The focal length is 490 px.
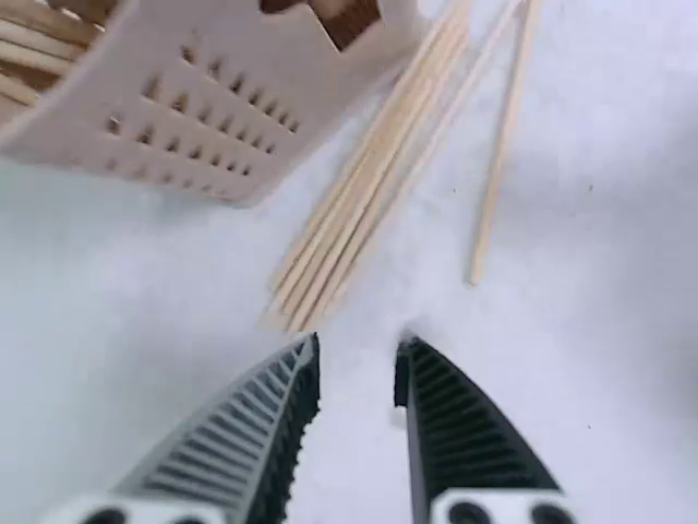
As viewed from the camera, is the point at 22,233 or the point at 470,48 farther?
the point at 22,233

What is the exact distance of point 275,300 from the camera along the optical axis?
0.262 meters

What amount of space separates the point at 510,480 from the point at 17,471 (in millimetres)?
336

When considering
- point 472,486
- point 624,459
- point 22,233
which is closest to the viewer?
point 472,486

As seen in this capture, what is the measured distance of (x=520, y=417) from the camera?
0.778ft

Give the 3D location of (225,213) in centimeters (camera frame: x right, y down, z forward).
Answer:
(-6.6, -2.7, 26.7)

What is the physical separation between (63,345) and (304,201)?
170mm

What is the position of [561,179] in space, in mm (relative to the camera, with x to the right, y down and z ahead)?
(100, -39, 231)

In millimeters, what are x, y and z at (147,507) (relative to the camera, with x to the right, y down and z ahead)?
(-30, 36, 73)

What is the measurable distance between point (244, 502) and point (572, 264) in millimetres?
198

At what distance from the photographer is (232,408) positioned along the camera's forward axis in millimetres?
99

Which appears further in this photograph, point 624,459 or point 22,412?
point 22,412

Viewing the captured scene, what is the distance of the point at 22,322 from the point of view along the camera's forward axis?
0.299 m

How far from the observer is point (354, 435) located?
0.845 feet

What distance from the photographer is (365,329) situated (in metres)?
0.252

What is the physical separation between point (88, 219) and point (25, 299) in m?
0.066

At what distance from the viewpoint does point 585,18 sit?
22.9 cm

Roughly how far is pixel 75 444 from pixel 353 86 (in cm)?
25.9

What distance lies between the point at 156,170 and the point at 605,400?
216 mm

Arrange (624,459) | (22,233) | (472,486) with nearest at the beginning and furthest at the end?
(472,486)
(624,459)
(22,233)

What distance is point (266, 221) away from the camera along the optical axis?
26.2cm

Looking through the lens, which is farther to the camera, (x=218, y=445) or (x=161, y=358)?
(x=161, y=358)

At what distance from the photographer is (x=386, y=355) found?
251 mm
